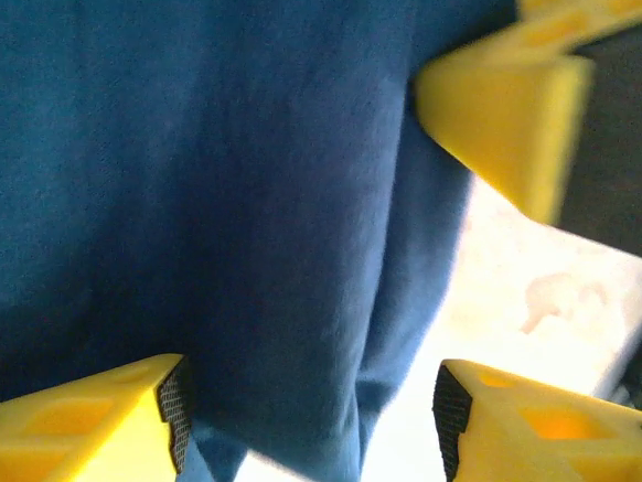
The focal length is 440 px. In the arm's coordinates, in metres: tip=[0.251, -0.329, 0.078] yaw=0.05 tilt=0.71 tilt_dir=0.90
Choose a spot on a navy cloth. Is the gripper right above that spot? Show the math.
Navy cloth: pixel (205, 179)
Spot straight below the gripper: (309, 376)
Offset right in the picture ≈ -0.023 m
Offset up in the picture ≈ 0.043 m
Picture right, in the arm's axes = (cos(yaw), sin(yaw)) = (cos(0.05), sin(0.05)) = (0.999, 0.050)
Picture up, in the arm's axes = (-sin(yaw), cos(yaw)) = (-0.050, 0.999)
Move = offset right × picture right + offset up × picture up = -0.023 × (0.999, 0.050) + 0.043 × (-0.050, 0.999) = (-0.025, 0.042) m
Target = tip + move = (0.251, -0.329) + (-0.025, 0.042) = (0.226, -0.287) m
Length of the move = √((-0.025)² + 0.042²) = 0.049 m
Lined up (within 0.02 m)? 0.049 ≥ 0.02, so no
